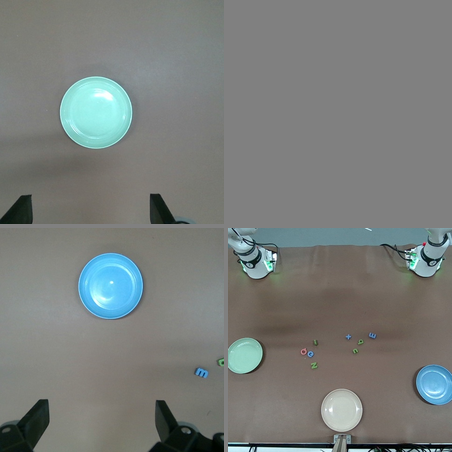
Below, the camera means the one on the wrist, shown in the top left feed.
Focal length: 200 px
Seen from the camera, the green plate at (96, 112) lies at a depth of 568 millimeters.
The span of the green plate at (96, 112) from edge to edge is 201 millimeters.
